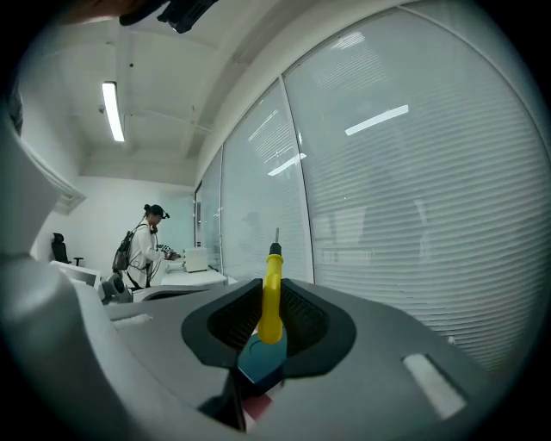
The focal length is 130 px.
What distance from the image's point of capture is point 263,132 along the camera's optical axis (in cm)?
81.5

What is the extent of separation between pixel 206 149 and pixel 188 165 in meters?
1.036

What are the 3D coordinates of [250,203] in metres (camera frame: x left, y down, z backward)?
(0.167, -0.098, -0.884)

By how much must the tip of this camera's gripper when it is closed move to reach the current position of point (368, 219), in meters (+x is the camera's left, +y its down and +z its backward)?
(-0.312, -0.049, -0.264)

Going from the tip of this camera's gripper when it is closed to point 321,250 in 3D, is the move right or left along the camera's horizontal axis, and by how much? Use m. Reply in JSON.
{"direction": "right", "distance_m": 0.193}

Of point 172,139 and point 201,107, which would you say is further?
point 172,139

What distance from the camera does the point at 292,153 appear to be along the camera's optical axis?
2.035 ft

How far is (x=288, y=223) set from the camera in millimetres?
629

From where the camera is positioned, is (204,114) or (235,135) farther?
(204,114)

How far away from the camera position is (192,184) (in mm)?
2758

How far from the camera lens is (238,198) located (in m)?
1.022

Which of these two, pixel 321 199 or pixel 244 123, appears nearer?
pixel 321 199

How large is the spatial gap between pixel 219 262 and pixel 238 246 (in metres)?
0.504

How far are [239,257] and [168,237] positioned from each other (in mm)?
2399

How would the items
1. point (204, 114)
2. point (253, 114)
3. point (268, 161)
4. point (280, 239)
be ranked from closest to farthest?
point (280, 239) → point (268, 161) → point (253, 114) → point (204, 114)

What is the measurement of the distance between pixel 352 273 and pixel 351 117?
0.590 metres

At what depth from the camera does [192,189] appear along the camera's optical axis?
9.014 feet

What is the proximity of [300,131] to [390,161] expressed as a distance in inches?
17.68

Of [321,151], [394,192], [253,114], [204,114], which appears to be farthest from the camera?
[204,114]

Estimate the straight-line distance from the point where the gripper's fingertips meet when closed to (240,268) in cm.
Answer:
96.1

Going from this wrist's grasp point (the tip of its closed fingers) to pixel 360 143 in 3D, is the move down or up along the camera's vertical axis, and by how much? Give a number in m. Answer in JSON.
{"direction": "up", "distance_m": 0.321}

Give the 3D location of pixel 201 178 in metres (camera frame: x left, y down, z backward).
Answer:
(1.399, -0.740, -2.208)

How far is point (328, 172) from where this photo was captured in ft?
1.580

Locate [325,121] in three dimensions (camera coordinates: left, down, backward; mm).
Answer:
(-224, -425, -477)

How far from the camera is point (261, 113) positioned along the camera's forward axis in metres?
0.858

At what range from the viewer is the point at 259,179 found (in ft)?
2.690

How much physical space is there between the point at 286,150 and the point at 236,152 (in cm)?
68.5
